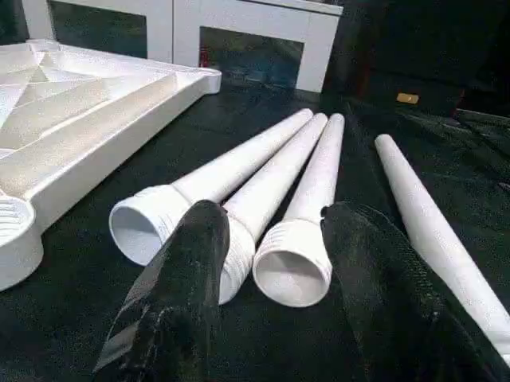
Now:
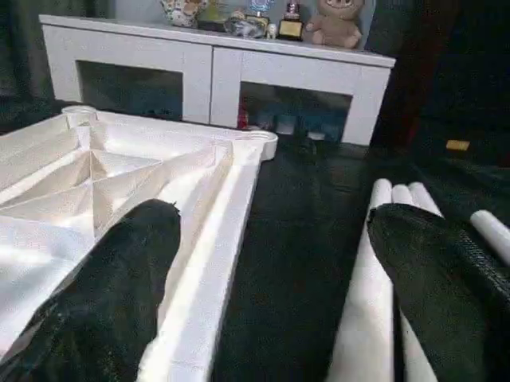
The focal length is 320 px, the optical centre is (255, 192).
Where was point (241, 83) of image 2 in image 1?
[201, 27]
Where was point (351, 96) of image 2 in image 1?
[302, 44]
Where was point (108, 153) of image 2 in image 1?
[56, 70]
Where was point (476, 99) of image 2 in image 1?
[422, 52]
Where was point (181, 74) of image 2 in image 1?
[144, 17]
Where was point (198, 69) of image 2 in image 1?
[161, 13]
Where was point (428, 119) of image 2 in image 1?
[378, 71]
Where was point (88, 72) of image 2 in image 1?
[57, 12]
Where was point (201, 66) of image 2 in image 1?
[163, 10]
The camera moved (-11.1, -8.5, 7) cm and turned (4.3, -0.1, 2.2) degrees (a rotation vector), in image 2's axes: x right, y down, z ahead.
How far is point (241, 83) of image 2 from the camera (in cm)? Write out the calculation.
Same point in image 1: (201, 27)
Lens distortion: small
With the camera's turn undone = (201, 27) rotated by (-4.3, 0.1, -2.2) degrees = (198, 58)
Parallax in x = 198 - 241 = -43 px
Pixels from centre = 198 - 255 = -57 px
Depth = (focal length × move right - pixels from centre × move ahead) / parallax = (320 × (-11.1) - (-57) × 7) / (-43) = (-3552 - (-399)) / (-43) = -3153 / (-43) = 73.3 cm
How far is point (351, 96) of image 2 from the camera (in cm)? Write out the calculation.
Same point in image 1: (302, 44)
Lens distortion: small
With the camera's turn undone = (302, 44) rotated by (-4.3, 0.1, -2.2) degrees = (296, 71)
Parallax in x = 296 - 351 = -55 px
Pixels from centre = 296 - 255 = 41 px
Depth = (focal length × move right - pixels from centre × move ahead) / parallax = (320 × (-11.1) - 41 × 7) / (-55) = (-3552 - 287) / (-55) = -3839 / (-55) = 69.8 cm
